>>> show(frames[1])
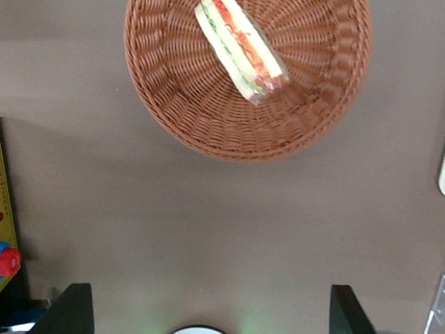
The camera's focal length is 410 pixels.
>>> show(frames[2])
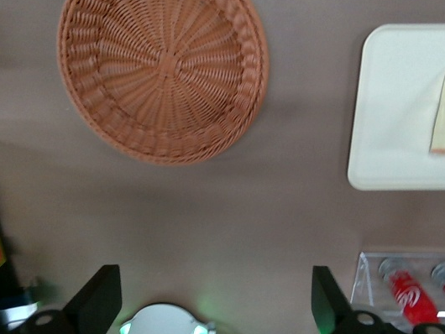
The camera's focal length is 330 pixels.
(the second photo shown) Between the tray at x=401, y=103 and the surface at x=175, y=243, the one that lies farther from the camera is the surface at x=175, y=243.
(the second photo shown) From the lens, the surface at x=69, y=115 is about 55.2 centimeters away.
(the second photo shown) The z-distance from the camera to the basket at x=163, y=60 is 49.3 centimeters.
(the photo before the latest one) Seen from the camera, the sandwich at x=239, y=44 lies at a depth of 43.4 centimeters.
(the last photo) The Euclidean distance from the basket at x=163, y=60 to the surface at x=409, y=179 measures 45.8 centimeters.
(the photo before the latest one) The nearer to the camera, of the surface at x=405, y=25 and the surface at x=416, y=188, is the surface at x=405, y=25.
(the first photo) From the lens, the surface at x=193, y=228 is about 64.5 centimeters away.
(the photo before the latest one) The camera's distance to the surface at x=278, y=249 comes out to 65.0 centimeters.
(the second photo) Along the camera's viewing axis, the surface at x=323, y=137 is 53.3 centimeters out.
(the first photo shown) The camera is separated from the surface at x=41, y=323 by 12.2 centimeters.
